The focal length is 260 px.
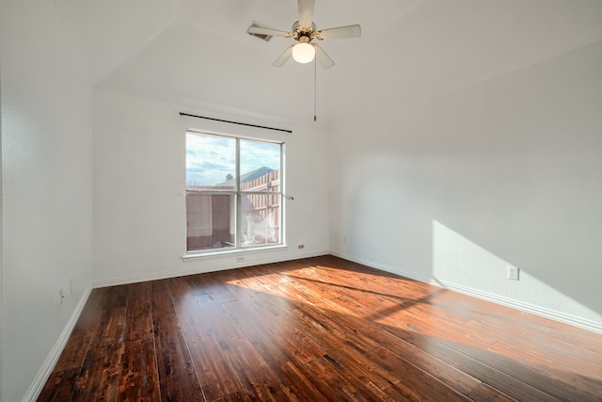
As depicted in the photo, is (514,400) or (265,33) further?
(265,33)

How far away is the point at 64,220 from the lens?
6.90 feet

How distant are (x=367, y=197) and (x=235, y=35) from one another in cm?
297

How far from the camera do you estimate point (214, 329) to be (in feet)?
7.47

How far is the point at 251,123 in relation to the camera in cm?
431

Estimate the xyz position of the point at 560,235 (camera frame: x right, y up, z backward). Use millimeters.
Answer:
(2438, -327, -2459)

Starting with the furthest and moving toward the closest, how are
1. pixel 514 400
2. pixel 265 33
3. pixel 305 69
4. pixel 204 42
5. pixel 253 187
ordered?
pixel 253 187 > pixel 305 69 > pixel 204 42 > pixel 265 33 > pixel 514 400

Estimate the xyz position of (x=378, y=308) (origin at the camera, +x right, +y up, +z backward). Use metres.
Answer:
(0.80, -1.11, -2.71)

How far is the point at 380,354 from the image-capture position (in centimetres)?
191

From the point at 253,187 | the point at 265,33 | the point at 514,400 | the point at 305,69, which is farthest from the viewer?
the point at 253,187

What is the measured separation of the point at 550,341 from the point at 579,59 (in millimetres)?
2457

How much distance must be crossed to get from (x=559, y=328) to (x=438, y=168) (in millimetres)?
1964

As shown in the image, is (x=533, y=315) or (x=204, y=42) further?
(x=204, y=42)

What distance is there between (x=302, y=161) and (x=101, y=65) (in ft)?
10.2

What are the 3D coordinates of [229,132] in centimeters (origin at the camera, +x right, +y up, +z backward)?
(-112, 108, -412)

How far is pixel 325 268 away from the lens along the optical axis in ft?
13.7

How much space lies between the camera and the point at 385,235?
13.4 feet

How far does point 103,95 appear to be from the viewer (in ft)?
10.6

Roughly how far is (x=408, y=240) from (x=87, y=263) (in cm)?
405

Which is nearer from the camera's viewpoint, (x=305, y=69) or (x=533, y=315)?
(x=533, y=315)

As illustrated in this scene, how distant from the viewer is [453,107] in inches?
127

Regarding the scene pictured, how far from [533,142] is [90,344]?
4.34 meters

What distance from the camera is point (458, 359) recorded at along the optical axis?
1862mm
